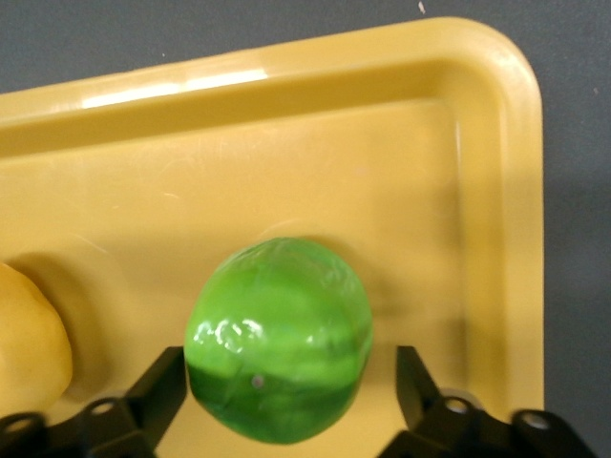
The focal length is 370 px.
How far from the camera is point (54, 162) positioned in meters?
0.19

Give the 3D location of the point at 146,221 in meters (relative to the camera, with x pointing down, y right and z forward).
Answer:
(-0.005, -0.084, 0.192)

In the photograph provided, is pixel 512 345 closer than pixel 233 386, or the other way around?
pixel 233 386

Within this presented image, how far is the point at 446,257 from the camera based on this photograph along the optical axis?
0.17 meters

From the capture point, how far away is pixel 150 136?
18.3 centimetres

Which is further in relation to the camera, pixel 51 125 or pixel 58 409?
pixel 58 409

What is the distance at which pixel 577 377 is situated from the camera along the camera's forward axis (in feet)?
0.58

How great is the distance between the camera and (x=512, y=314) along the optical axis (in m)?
0.15

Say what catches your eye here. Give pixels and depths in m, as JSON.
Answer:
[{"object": "potato", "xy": [29, 344], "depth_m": 0.176}, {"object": "apple", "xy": [279, 338], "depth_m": 0.122}]

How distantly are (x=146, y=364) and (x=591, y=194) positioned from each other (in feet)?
0.79

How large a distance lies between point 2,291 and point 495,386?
9.17 inches

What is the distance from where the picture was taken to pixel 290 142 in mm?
173

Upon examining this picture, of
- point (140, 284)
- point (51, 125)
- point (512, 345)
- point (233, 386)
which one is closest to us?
point (233, 386)

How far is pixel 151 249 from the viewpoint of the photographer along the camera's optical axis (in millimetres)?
195

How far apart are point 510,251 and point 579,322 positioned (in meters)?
0.06

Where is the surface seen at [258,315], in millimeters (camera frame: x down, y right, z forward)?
(28, -17, 124)

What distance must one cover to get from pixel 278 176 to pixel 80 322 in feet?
0.47

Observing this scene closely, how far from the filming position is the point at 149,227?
192 millimetres
